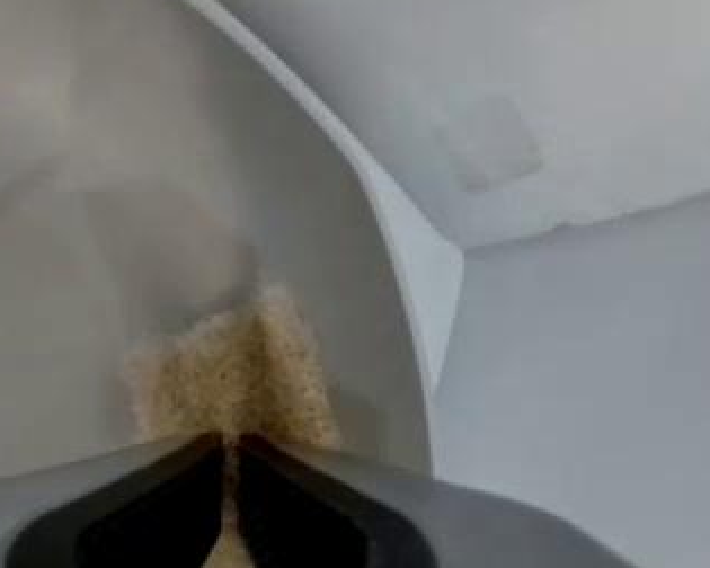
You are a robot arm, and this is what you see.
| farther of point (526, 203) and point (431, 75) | Point (526, 203) |
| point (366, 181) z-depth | 20 cm |
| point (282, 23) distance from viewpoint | 18 cm |
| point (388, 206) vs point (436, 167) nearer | Point (388, 206) |
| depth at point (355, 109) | 22 cm |
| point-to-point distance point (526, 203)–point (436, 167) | 7 cm |
